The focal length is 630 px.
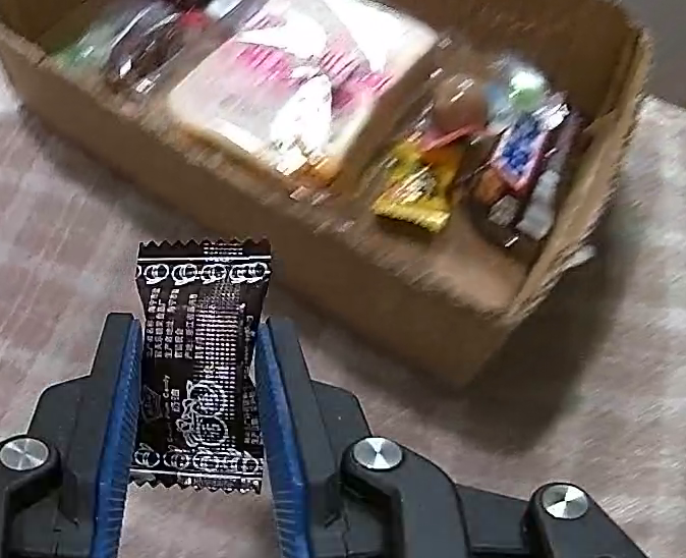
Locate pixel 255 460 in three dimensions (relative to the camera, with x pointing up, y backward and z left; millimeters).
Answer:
(-37, -123, 16)

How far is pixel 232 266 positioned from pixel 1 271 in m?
0.159

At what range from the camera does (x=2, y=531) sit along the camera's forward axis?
63 mm

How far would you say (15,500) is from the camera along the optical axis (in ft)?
0.226

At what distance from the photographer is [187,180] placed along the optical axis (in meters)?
0.209

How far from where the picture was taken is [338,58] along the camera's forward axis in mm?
244

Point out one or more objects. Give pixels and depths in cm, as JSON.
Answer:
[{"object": "black patterned snack packet", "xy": [204, 368], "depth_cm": 12.1}]

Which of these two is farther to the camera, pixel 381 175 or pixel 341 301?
pixel 381 175

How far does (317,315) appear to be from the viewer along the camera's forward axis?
0.235 metres

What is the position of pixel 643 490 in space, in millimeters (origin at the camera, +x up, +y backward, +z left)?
(-80, -206, -115)

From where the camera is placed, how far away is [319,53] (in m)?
0.244

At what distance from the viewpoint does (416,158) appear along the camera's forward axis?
0.823ft

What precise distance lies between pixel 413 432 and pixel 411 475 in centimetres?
13.5

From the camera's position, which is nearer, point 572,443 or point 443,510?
point 443,510

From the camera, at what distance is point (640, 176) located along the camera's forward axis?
0.898ft

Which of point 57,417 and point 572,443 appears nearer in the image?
point 57,417

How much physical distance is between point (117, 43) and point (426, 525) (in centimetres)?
25.0

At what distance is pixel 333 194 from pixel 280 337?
0.367ft
